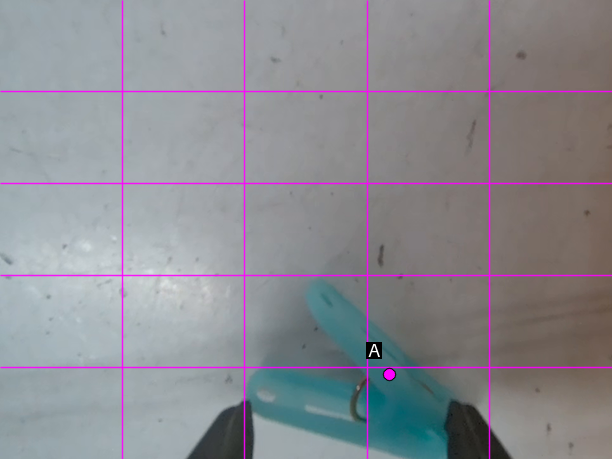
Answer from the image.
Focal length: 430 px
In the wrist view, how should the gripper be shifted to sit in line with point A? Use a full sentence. To face point A head-on, the hand should translate 0.8 centimeters right and 0.5 centimeters up.
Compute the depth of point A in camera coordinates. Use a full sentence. As far as I can tell, point A is 10.2 centimeters from the camera.
